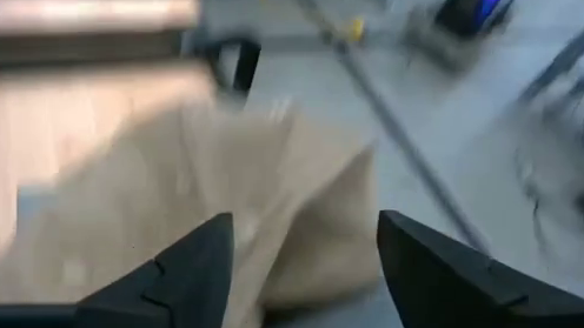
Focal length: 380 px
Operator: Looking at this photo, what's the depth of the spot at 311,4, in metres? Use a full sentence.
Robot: In this image, the depth of the spot at 311,4 is roughly 2.47 m.
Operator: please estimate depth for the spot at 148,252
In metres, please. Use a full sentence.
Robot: The photo places the spot at 148,252 at a depth of 0.18 m.
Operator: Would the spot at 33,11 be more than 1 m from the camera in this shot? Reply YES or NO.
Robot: NO
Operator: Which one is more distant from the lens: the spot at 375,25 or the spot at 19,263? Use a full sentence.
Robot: Given the spot at 375,25 and the spot at 19,263, the farther one from the lens is the spot at 375,25.
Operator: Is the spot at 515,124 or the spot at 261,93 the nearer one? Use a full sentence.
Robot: In the comparison between the spot at 515,124 and the spot at 261,93, the closer to the camera is the spot at 261,93.
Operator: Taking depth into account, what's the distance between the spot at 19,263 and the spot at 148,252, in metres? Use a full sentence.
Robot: The spot at 148,252 lies at a distance from the spot at 19,263 of about 0.06 m.
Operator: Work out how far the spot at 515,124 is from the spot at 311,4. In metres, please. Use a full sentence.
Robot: The spot at 311,4 lies at a distance from the spot at 515,124 of about 1.43 m.
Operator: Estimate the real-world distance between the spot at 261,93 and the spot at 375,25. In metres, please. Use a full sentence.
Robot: The estimated distance from the spot at 375,25 to the spot at 261,93 is 1.11 m.
